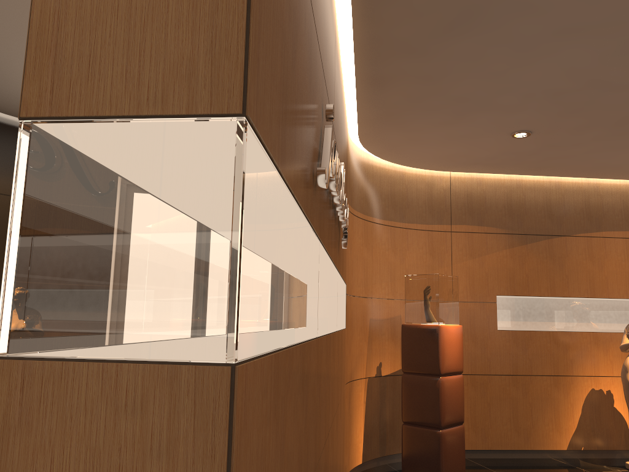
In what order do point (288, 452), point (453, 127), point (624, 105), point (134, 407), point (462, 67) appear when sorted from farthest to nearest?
point (453, 127)
point (624, 105)
point (462, 67)
point (288, 452)
point (134, 407)

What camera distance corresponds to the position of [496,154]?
5834 mm

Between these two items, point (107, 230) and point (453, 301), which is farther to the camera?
point (453, 301)

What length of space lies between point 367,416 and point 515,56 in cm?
374

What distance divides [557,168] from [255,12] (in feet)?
20.0

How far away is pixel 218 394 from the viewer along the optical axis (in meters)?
0.84

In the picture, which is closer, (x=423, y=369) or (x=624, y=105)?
(x=624, y=105)

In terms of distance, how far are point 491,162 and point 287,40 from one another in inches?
206

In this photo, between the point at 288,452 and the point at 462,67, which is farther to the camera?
the point at 462,67

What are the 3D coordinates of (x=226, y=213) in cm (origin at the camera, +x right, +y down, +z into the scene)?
(-14, -4, 88)

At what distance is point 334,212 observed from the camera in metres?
3.22

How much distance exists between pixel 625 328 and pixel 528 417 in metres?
1.47

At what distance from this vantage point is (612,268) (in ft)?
21.8

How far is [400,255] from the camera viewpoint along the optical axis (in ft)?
20.6

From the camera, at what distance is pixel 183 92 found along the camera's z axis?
0.92 metres

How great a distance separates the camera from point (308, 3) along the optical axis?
1792 mm

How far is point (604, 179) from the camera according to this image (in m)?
6.81

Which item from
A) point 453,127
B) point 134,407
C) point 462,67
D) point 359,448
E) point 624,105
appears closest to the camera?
point 134,407

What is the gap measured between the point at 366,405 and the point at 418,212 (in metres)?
2.30

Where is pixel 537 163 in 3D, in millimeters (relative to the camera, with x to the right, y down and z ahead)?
(2498, -817, 6111)

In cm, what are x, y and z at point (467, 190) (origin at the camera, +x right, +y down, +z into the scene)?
(186, -56, 663)

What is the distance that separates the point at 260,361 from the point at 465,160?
5.45m

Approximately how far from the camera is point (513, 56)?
3692 mm
